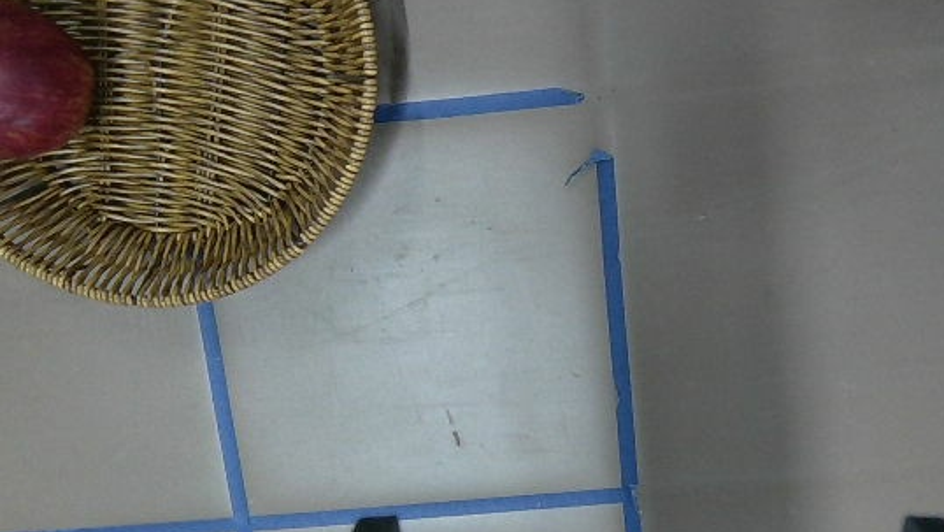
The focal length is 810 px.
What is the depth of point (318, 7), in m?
0.429
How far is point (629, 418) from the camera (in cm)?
48.0
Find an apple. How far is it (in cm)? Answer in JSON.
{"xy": [44, 65], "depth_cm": 38.6}
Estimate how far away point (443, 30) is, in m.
0.442
